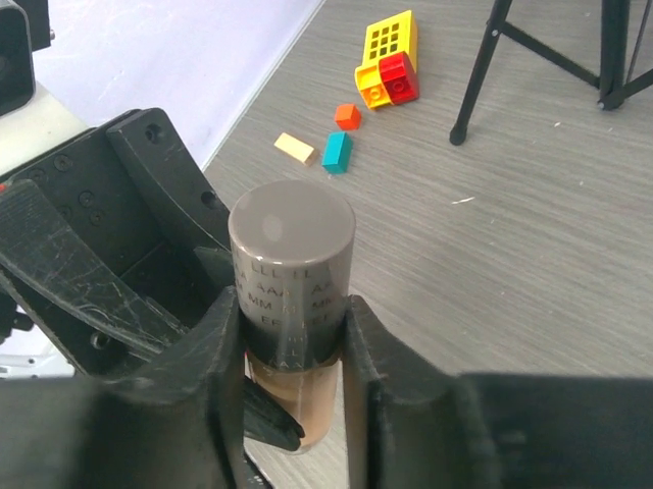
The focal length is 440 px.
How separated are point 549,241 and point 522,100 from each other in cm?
17.6

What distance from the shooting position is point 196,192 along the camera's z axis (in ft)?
0.554

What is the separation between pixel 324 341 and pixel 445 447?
0.274 ft

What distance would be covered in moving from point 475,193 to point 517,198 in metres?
0.043

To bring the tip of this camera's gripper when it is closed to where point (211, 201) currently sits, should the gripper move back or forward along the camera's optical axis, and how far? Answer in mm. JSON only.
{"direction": "forward", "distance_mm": 26}

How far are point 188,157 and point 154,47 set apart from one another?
2.033 ft

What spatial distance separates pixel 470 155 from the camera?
0.510 meters

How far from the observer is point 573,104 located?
0.475 metres

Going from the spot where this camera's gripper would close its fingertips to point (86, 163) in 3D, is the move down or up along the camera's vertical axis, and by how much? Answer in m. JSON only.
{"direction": "up", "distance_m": 0.048}

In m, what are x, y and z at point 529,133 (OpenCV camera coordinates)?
(0.219, -0.120, 0.487)

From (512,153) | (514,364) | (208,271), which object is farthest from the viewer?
(512,153)

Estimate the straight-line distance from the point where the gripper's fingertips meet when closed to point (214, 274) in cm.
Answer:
3.9

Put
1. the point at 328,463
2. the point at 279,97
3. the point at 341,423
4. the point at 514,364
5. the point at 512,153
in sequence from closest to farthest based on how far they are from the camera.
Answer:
the point at 341,423
the point at 514,364
the point at 328,463
the point at 512,153
the point at 279,97

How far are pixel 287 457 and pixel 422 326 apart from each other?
0.673 feet

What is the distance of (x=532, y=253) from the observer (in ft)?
1.430

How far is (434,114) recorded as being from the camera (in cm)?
55.8

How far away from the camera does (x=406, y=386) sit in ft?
0.239

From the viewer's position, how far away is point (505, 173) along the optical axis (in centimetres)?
48.1

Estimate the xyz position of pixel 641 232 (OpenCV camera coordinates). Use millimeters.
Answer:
(277, -10, 398)

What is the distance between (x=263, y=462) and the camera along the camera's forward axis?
0.483 metres

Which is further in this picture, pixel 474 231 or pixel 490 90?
pixel 490 90

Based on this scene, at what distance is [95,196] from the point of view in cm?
15.2

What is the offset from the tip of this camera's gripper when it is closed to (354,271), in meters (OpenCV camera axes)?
(0.042, 0.012, 0.375)

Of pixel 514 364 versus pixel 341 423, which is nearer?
pixel 341 423

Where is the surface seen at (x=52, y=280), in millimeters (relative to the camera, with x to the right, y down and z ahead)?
(-82, 11, 128)

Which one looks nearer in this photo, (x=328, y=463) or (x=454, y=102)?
(x=328, y=463)

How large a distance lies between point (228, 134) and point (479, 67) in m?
0.457
